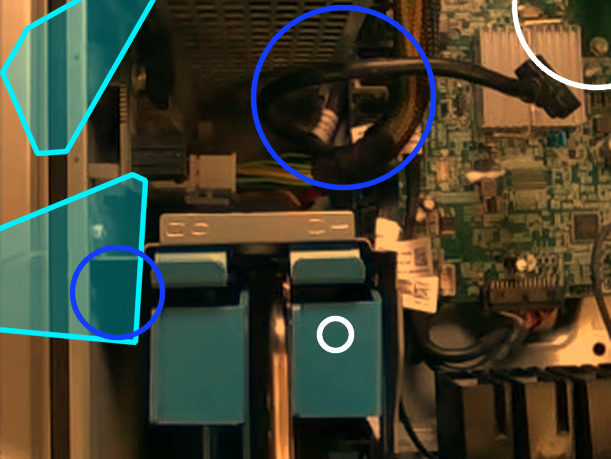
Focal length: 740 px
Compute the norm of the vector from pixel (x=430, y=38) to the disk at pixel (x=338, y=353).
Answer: 0.117 m.
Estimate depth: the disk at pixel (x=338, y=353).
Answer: 0.171 m.
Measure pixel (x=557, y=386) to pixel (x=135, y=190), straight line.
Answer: 0.147 m.
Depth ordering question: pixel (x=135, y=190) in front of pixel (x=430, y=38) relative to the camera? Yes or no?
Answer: Yes.
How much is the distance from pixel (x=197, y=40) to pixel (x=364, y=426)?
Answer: 0.112 m.
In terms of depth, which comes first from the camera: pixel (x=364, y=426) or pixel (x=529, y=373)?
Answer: Pixel (x=364, y=426).
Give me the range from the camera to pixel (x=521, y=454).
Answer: 0.237 m.
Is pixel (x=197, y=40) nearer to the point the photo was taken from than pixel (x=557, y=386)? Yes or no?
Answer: Yes.
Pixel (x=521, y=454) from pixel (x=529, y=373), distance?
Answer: 0.029 m.
